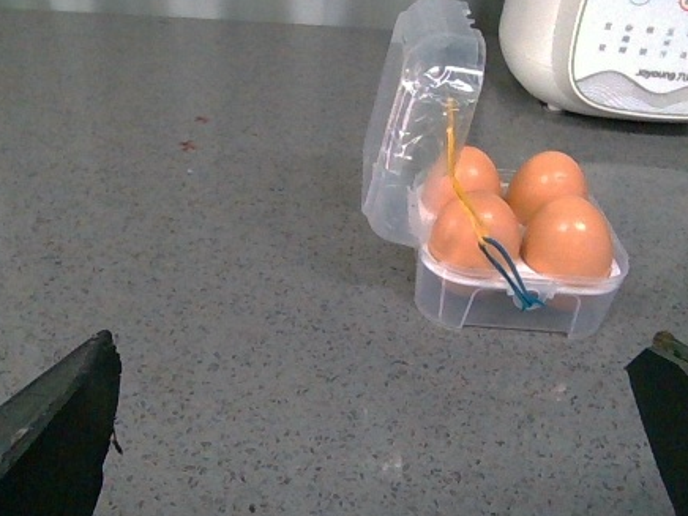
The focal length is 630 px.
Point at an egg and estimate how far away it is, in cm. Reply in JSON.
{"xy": [567, 237], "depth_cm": 29.0}
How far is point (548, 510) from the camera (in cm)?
22.9
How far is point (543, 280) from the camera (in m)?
0.29
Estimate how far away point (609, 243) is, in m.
0.30
